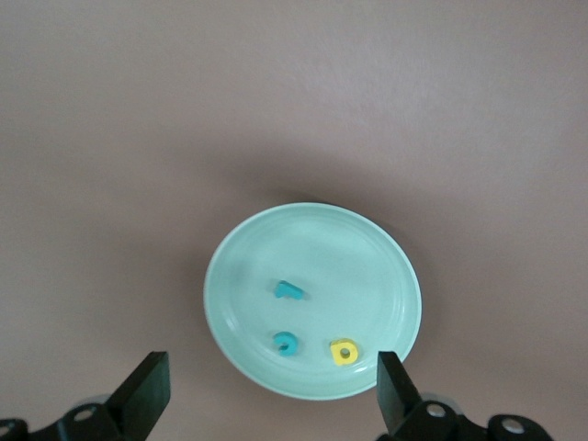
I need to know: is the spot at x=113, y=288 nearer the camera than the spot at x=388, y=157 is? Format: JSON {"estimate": false}
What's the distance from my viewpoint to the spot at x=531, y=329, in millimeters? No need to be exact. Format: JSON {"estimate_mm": 328}
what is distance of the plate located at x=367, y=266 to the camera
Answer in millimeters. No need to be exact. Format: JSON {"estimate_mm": 329}
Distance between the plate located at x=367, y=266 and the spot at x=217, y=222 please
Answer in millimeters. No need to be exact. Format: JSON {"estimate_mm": 149}
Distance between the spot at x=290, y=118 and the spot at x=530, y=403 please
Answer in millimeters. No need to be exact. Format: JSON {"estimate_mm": 360}
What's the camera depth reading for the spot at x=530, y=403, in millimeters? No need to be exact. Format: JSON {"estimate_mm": 348}
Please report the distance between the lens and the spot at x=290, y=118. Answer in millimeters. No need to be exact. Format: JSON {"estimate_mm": 308}
